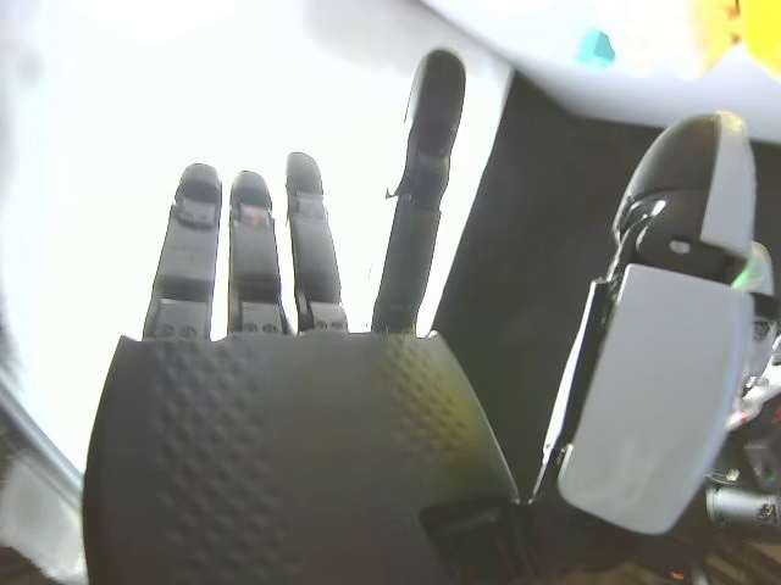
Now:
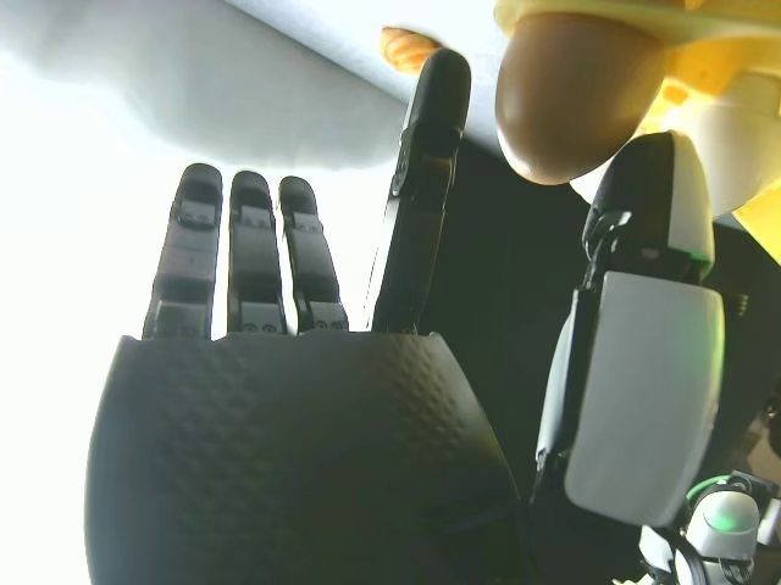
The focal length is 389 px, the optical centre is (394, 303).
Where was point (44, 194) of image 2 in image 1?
[219, 71]
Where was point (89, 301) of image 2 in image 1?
[237, 153]
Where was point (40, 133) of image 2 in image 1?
[222, 29]
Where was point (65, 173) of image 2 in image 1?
[233, 58]
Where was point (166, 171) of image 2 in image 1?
[295, 66]
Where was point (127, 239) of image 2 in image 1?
[266, 112]
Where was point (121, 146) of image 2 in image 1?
[268, 45]
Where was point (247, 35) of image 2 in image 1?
out of view
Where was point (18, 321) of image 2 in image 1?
[193, 158]
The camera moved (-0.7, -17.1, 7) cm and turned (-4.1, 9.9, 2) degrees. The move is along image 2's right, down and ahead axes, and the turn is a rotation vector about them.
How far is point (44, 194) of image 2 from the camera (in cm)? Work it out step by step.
In image 1: (219, 71)
Lens distortion: too large to triangulate
Depth by eye ~ 24.1 cm
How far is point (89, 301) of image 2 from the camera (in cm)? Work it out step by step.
In image 1: (237, 153)
Lens distortion: too large to triangulate
Depth by eye ~ 27.2 cm
